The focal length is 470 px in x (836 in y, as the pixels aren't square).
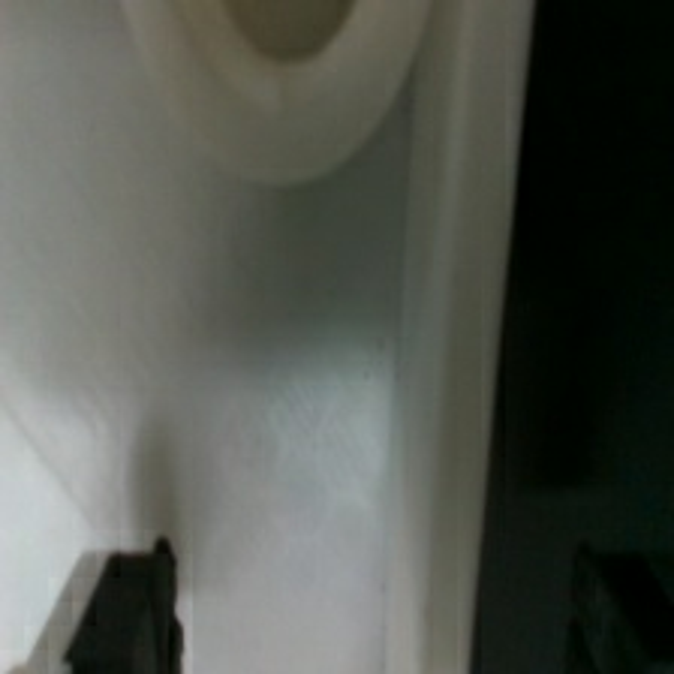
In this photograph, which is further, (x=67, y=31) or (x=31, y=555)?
(x=31, y=555)

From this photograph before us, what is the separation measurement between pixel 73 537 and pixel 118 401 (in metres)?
0.02

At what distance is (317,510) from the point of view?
113mm

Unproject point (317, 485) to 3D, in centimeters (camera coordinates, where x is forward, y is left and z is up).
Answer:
(11.1, 0.6, -2.0)

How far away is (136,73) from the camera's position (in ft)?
0.30

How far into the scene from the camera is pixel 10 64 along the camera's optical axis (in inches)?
3.60

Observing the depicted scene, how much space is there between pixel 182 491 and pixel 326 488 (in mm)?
33

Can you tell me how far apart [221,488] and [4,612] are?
0.184 feet

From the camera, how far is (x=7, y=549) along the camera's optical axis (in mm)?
111

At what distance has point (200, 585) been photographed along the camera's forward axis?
11.5cm

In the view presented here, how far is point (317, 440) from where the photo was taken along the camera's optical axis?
0.358 ft

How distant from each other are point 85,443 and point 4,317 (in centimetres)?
2.2

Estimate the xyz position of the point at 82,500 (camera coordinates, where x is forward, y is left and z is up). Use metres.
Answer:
(0.110, 0.060, -0.022)

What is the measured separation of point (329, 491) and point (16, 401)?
0.229ft

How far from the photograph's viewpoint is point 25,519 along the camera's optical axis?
11.0 cm

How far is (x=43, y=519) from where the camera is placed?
11.0 cm

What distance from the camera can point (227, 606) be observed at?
0.383 ft

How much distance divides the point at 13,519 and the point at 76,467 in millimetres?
17

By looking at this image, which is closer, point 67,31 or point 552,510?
point 67,31

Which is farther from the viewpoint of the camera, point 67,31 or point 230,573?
point 230,573

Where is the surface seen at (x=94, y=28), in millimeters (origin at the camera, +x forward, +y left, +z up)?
(91, 47, 33)
